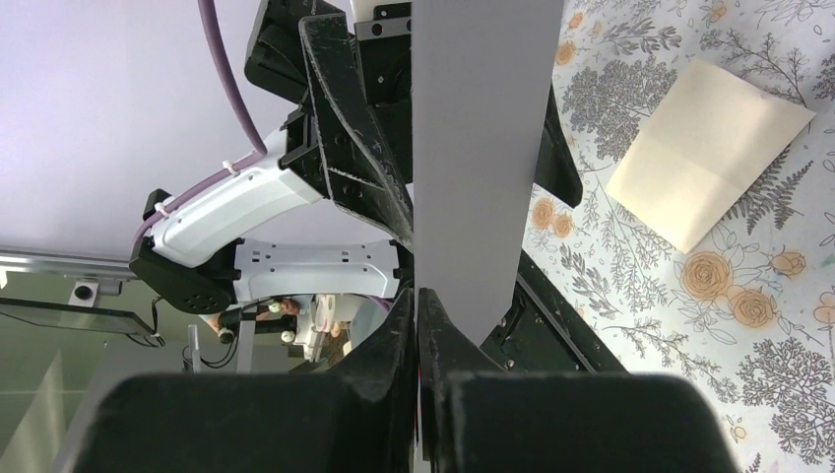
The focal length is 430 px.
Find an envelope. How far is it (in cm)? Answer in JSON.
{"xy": [720, 127], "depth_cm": 32.1}
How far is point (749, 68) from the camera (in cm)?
33.2
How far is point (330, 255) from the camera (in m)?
0.524
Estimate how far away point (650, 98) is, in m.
0.412
